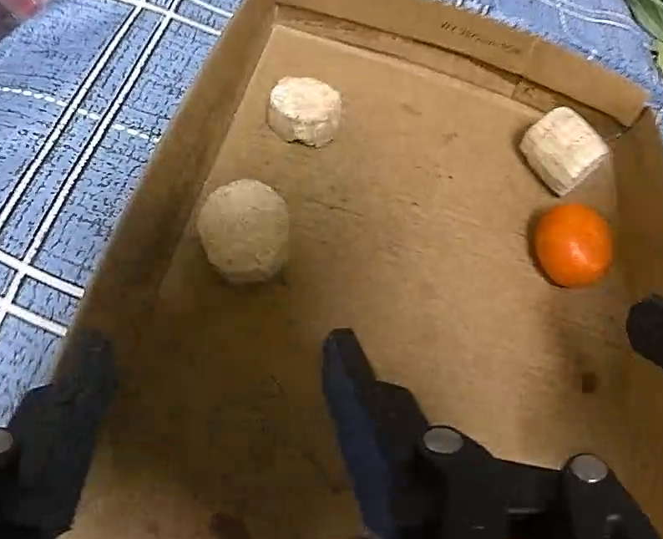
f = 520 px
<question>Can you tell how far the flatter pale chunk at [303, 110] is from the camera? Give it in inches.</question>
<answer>~7.4 inches</answer>
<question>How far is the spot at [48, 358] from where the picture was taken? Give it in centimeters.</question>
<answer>~14.4 centimeters</answer>
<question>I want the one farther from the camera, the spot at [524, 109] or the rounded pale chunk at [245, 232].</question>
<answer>the spot at [524, 109]</answer>
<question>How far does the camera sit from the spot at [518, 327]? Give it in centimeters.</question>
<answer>~18.7 centimeters</answer>
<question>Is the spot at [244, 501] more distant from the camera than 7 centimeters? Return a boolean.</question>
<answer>true</answer>
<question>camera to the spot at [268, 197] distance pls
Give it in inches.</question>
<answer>~6.2 inches</answer>
